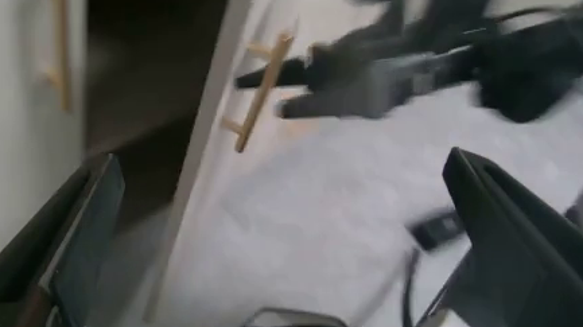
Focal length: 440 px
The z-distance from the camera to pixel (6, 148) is four hundred fourteen millimetres.
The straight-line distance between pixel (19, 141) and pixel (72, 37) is one hundred twenty-five millimetres.
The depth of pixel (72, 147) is four hundred eighty-nine millimetres.
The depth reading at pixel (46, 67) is three hundred eighty-eight millimetres.
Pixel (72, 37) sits three hundred eighty-seven millimetres from the camera.
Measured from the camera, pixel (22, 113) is four hundred one millimetres away.
